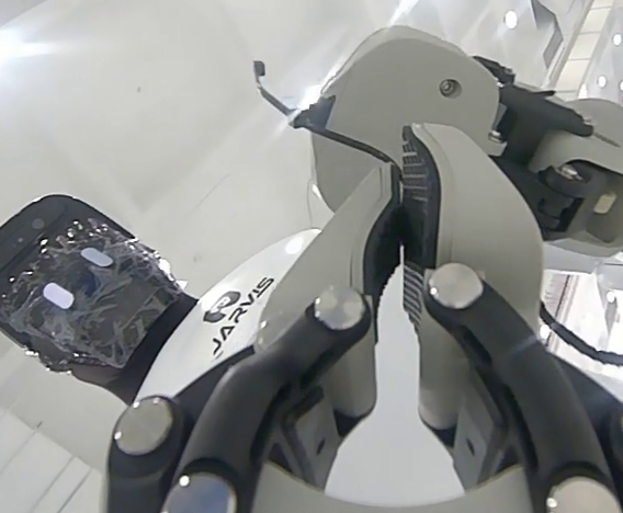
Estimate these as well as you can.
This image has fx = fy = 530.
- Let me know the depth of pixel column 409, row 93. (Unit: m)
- 0.13 m
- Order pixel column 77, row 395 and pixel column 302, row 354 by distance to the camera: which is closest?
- pixel column 302, row 354
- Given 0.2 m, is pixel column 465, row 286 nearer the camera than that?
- yes
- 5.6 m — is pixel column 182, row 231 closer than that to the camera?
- yes
